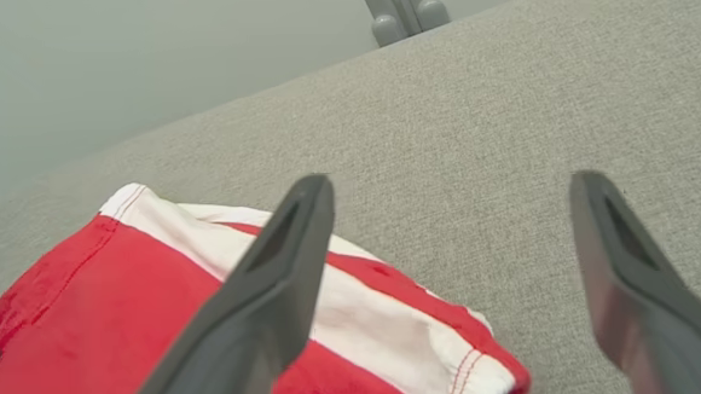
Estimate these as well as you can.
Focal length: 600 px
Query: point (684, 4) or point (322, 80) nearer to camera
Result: Point (684, 4).
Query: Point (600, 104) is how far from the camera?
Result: 30.7 cm.
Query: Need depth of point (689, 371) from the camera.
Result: 6.7 cm.
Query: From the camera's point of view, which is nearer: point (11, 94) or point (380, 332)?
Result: Point (380, 332).
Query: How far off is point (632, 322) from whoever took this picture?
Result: 7.7 cm.
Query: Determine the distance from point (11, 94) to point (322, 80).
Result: 68.7 cm.
